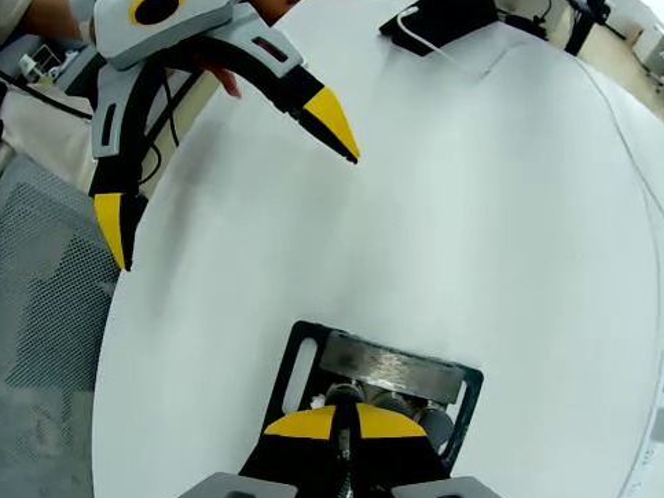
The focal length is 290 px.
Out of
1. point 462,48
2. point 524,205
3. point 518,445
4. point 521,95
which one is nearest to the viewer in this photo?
point 518,445

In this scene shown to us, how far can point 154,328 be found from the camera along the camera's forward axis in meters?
0.206

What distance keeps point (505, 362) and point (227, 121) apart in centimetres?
32.7

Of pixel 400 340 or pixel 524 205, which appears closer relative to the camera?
pixel 400 340

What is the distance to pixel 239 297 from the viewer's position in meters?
0.206

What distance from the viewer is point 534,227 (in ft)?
0.657

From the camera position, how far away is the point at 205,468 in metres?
0.166

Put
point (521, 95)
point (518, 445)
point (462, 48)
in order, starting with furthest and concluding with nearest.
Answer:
point (462, 48)
point (521, 95)
point (518, 445)

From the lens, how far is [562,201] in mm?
205

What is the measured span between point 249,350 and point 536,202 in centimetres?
26.3

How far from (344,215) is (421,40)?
19.0 cm

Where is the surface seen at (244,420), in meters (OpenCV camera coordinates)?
(-0.065, 0.122, 0.178)

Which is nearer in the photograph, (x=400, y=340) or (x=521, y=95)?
(x=400, y=340)

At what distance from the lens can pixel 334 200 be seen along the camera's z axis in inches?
8.77

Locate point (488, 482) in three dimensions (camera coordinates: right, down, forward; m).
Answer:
(0.118, 0.174, 0.143)

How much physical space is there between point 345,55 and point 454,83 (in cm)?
12.5

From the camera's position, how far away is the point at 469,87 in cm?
25.4

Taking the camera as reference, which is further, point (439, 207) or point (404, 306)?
point (439, 207)

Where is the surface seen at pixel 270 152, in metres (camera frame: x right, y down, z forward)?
(-0.055, -0.086, 0.244)

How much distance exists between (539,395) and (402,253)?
15.8 centimetres

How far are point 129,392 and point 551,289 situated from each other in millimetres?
369

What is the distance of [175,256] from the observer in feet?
0.732

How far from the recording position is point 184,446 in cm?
17.3
